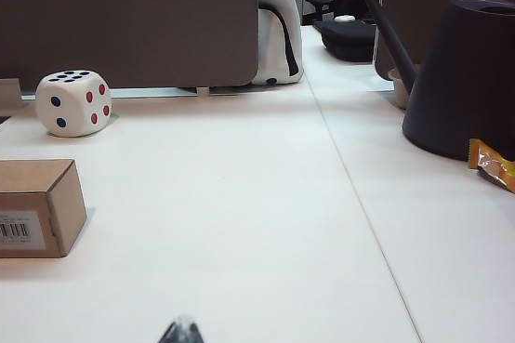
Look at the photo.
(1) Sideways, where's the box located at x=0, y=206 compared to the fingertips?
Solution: 182 millimeters left
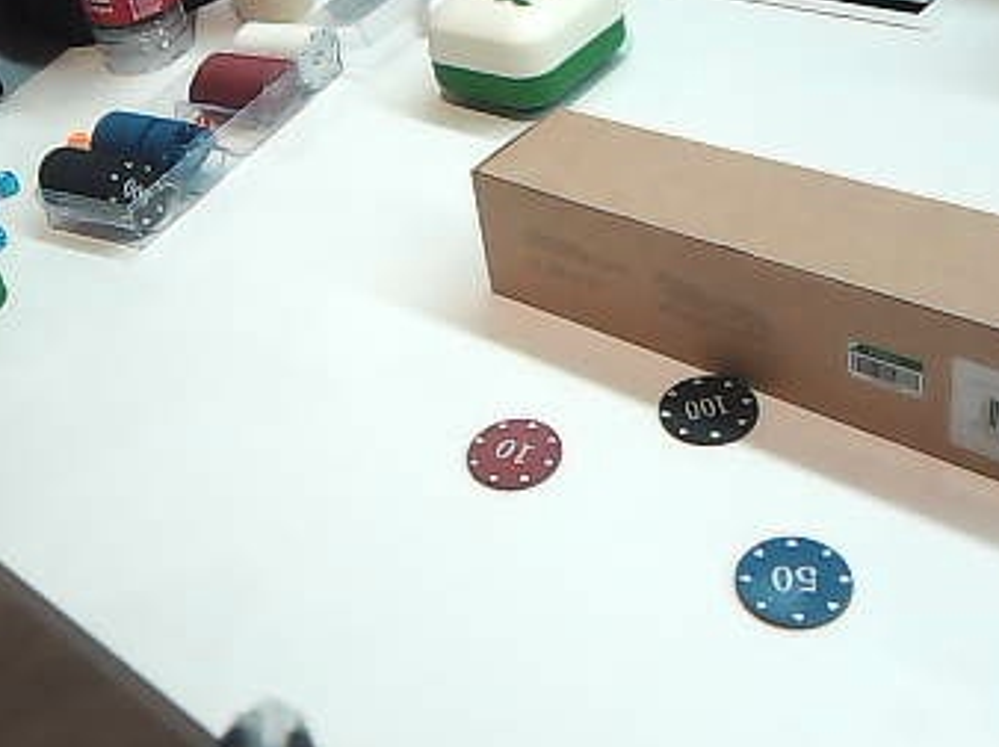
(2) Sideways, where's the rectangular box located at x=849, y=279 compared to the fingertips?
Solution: 167 millimeters right
